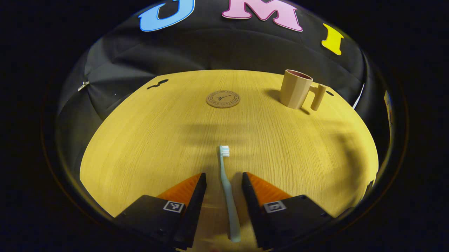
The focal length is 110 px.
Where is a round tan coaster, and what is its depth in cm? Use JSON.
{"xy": [223, 98], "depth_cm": 28.9}
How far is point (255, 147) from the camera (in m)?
0.18
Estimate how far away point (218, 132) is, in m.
0.20
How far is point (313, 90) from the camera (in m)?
0.20
